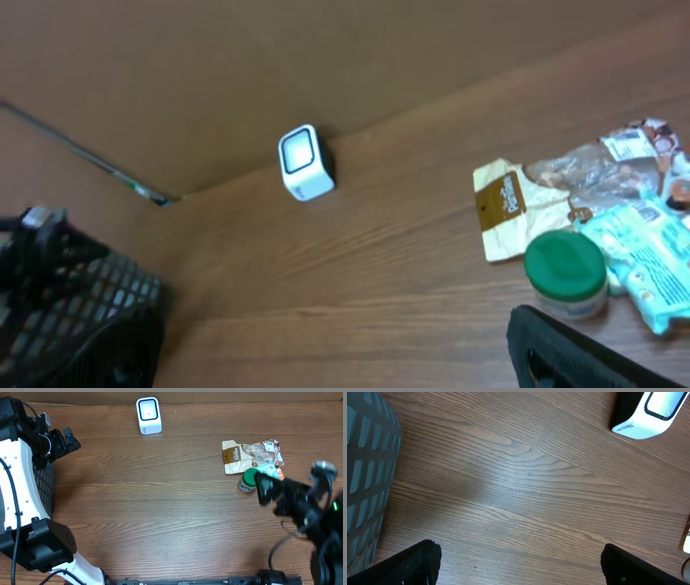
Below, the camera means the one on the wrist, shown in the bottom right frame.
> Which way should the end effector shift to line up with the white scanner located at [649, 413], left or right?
Relative to the gripper, the white scanner located at [649, 413] is on the right.
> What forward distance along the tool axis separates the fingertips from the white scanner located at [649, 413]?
Looking down the gripper's axis, the fingertips are behind the white scanner located at [649, 413] by 10 inches.
